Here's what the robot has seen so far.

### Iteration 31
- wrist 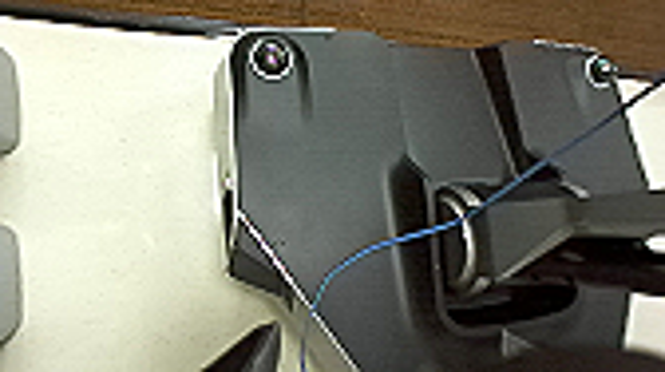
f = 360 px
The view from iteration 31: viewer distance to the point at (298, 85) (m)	0.46

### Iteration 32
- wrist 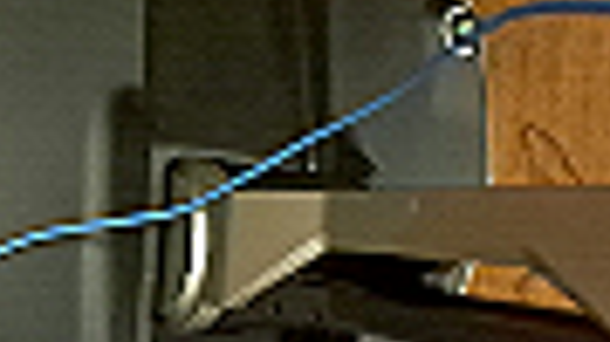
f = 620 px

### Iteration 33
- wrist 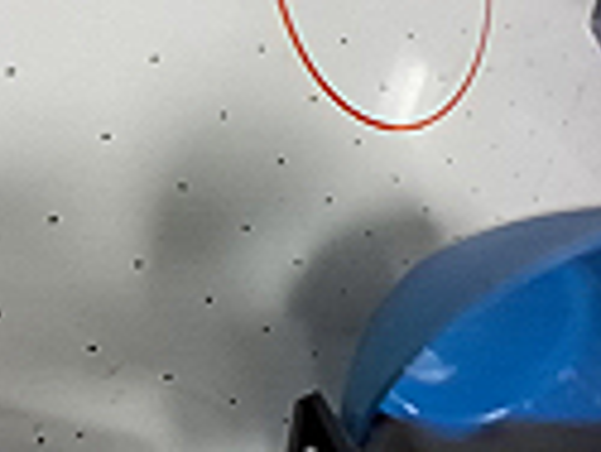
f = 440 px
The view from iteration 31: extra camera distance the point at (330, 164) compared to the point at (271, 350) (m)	0.34

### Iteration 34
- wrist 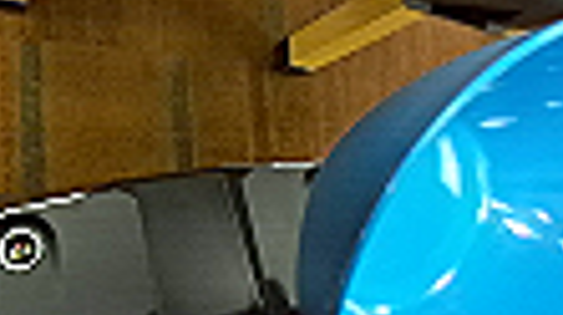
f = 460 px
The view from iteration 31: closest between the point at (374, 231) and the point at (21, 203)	point at (374, 231)
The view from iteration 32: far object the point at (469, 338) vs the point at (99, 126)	point at (99, 126)
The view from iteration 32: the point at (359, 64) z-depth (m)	0.63
